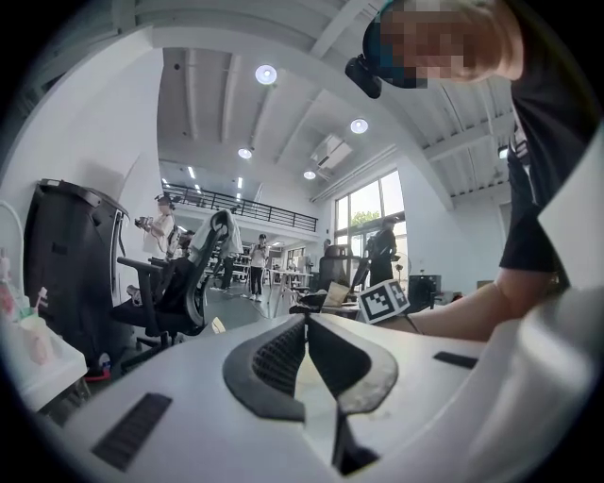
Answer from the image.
What distance separates pixel column 277, row 302 from the camera? [feet] 6.6
I need to know which is nearer the camera, pixel column 297, row 133 or pixel column 312, row 209. pixel column 297, row 133
Guess how far pixel column 336, row 250 is from the lens. [feet] 5.5
Range to pixel column 319, row 304? [feet] 4.1
